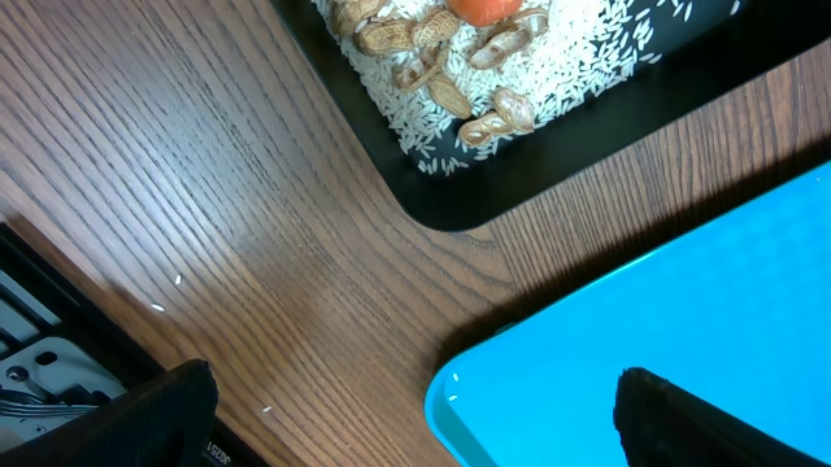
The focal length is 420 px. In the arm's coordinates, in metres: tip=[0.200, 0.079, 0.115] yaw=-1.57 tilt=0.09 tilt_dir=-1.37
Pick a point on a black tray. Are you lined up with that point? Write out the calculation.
Black tray: pixel (725, 51)
Spot straight below the gripper: (393, 197)
Gap right in the picture ≈ 0.136 m
Gap up in the picture ≈ 0.068 m
Picture right, in the arm's axes = (cos(yaw), sin(yaw)) = (cos(-1.57), sin(-1.57)) = (0.001, -1.000)
Picture up, in the arm's axes = (-sin(yaw), cos(yaw)) = (1.000, 0.001)
Move = gap right · picture right + gap up · picture up = 0.136 · (0.001, -1.000) + 0.068 · (1.000, 0.001) = (0.068, -0.136) m
Goal = tip + move = (0.200, 0.079) + (0.068, -0.136) = (0.268, -0.057) m
Distance to move = √(0.068² + (-0.136)²) = 0.152 m
Lined up (within 0.02 m)? 0.152 ≥ 0.02, so no
